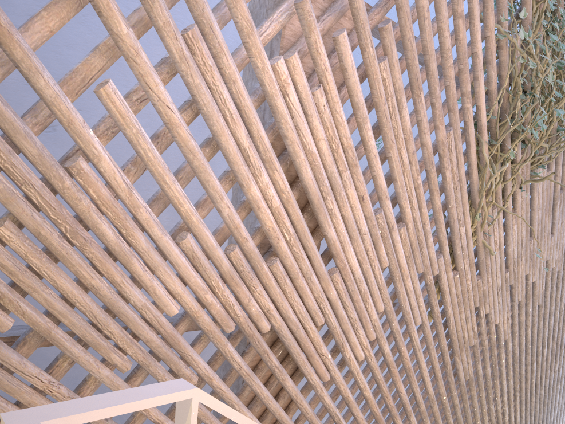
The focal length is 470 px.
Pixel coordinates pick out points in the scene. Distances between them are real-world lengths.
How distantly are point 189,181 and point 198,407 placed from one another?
1.67 feet

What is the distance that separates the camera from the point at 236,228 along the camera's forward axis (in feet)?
3.66

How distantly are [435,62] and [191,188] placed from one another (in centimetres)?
155

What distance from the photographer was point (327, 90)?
128cm

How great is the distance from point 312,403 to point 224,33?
2.00m

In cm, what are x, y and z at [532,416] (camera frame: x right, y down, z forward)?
(203, 154, 349)

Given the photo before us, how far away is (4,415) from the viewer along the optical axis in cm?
26

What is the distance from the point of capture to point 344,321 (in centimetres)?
145

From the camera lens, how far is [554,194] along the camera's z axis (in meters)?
2.57

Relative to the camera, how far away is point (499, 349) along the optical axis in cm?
257

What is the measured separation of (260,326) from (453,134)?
927 millimetres

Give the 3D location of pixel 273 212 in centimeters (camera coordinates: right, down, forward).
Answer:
(-2, 0, 120)

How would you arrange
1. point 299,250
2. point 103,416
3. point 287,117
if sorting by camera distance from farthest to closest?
point 299,250
point 287,117
point 103,416

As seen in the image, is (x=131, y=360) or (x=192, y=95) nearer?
(x=192, y=95)

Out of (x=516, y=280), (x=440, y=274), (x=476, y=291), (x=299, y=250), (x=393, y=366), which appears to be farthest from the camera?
(x=516, y=280)

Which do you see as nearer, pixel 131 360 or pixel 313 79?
pixel 313 79

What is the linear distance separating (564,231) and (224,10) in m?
2.43

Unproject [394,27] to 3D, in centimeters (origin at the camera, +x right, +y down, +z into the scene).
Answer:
(30, -45, 154)

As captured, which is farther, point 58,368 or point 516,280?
point 516,280

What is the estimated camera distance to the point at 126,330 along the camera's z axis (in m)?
1.02

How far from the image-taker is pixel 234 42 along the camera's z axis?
2.89 metres

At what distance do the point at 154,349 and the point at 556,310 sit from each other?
304 cm

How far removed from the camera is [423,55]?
1.56m
